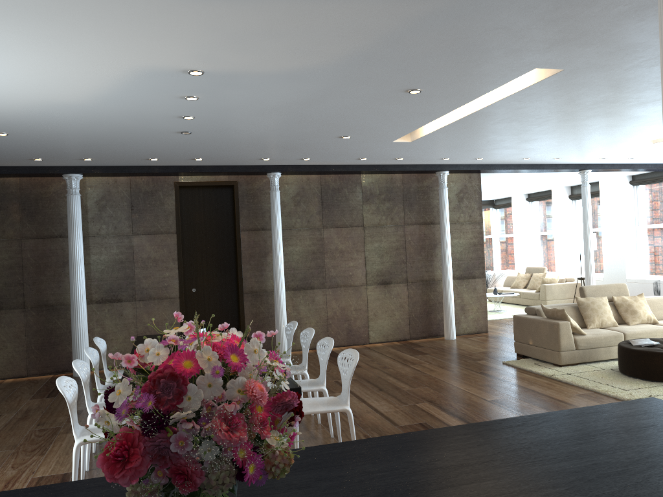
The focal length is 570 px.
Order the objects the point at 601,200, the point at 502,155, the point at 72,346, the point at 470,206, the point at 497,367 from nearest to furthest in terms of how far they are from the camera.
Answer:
the point at 497,367 < the point at 72,346 < the point at 502,155 < the point at 470,206 < the point at 601,200

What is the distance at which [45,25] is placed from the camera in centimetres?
329

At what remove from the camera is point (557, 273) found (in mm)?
15193

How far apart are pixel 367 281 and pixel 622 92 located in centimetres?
524

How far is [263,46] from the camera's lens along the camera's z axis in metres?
3.78

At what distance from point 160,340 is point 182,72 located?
125 inches

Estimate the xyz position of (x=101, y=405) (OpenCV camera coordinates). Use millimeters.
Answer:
(-1910, 1307, 4778)

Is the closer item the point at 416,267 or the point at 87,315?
the point at 87,315

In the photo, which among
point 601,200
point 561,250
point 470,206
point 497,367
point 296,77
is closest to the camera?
point 296,77

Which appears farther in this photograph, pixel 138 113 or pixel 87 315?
pixel 87 315

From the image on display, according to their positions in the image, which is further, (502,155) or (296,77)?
(502,155)

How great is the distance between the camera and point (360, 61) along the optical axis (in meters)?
4.17

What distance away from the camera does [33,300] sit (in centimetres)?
834

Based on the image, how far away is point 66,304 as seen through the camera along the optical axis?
8.46m

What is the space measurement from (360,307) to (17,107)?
6153 mm

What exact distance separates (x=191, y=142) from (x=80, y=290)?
3034 millimetres

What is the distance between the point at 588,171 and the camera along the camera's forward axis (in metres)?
10.7

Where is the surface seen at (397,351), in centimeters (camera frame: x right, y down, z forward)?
(103, 161, 896)

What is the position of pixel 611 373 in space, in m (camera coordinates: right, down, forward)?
(3.30, 1.48, 6.77)

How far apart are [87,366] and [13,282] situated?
4.33 m

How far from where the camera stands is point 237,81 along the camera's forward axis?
4.52 metres

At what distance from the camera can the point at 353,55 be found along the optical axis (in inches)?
159

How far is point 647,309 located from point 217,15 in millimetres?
7377
